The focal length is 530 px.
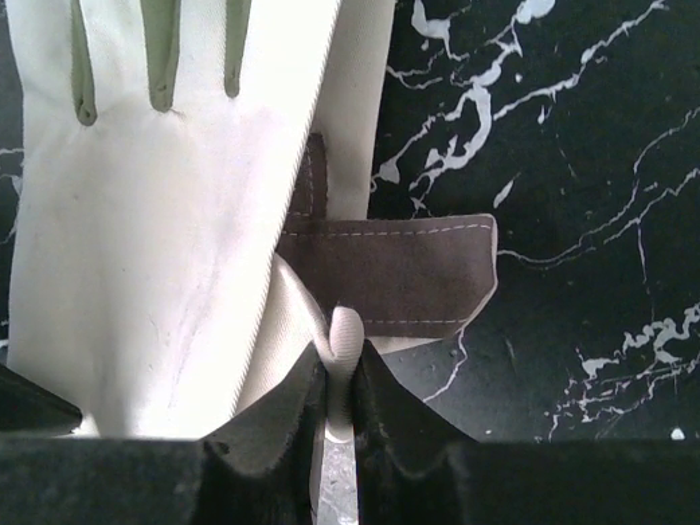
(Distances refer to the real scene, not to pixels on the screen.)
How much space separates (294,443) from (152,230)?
0.475ft

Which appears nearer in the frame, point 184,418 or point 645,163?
point 645,163

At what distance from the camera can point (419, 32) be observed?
0.586ft

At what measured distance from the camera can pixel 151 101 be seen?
0.195 meters

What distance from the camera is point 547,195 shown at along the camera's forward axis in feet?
0.580

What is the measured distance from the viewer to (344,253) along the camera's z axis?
18.2 cm

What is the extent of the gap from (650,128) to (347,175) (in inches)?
3.89

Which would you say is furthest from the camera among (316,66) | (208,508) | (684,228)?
(684,228)

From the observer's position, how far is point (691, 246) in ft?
0.557

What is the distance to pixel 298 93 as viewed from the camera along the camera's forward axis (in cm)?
15.3

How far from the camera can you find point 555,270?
0.587 feet

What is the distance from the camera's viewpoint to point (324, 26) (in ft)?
0.477

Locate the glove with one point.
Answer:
(149, 223)

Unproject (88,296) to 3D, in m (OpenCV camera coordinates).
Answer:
(-0.106, 0.014, 0.211)

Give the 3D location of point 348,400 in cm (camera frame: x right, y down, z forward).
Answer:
(0.0, 3.5, 13.1)

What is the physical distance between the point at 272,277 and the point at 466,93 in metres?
0.089

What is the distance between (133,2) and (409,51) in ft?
0.331

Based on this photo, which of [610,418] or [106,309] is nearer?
[610,418]
